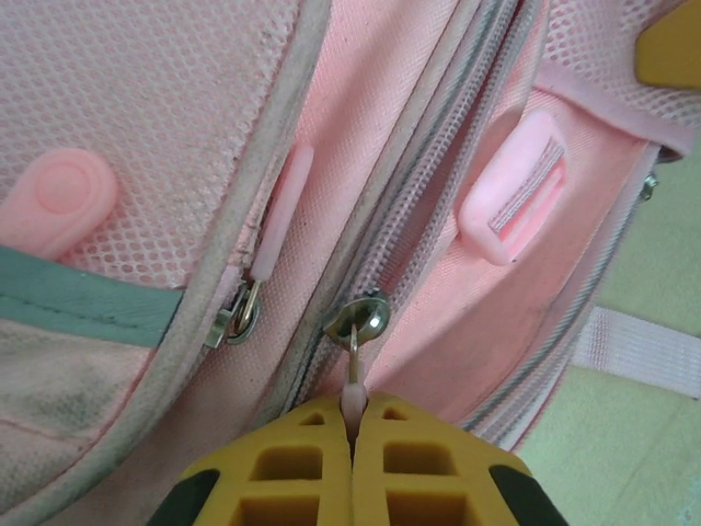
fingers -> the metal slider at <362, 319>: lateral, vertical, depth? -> Right by 1 mm, up by 21 mm, forward by 8 mm
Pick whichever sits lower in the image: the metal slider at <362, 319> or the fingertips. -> The fingertips
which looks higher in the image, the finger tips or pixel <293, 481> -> The finger tips
